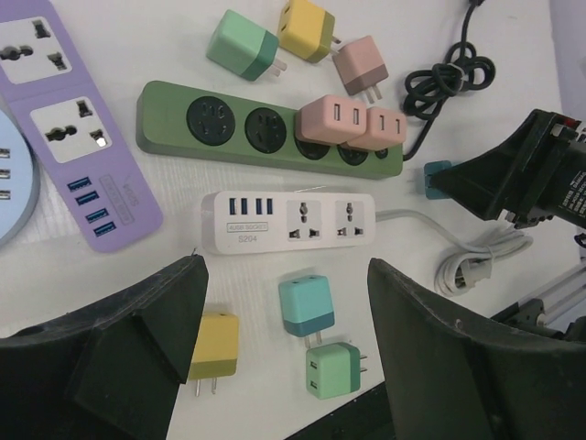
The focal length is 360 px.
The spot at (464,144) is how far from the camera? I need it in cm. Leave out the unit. 46.4
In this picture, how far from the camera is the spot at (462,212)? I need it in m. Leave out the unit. 0.458
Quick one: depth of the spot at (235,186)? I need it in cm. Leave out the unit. 30.3
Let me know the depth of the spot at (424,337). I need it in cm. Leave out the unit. 7.9
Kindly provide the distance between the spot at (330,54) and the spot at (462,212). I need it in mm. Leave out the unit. 257
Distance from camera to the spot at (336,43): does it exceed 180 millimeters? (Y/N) Y
